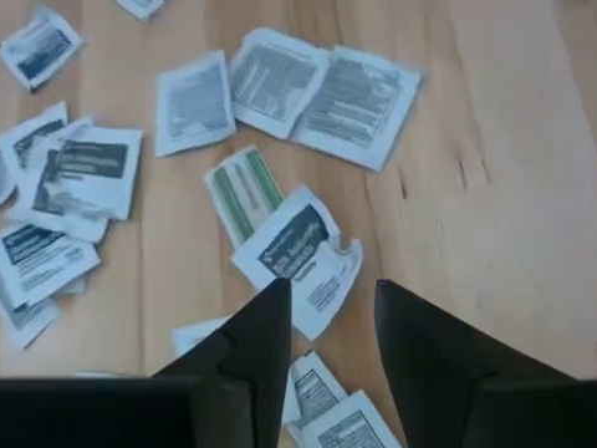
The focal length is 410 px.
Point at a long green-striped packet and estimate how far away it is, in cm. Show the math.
Location: (240, 182)
Endpoints: (217, 210), (274, 181)
Span in pixels = sqrt((274 - 217)^2 + (210 - 181)^2) = 64 px
Real span ≈ 3.3 cm
Depth = focal length * real span / span in pixels = 410 * 3.3 / 64 = 21.1 cm
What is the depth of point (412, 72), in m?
0.198
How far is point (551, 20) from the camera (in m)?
0.187
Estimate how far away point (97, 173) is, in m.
0.218
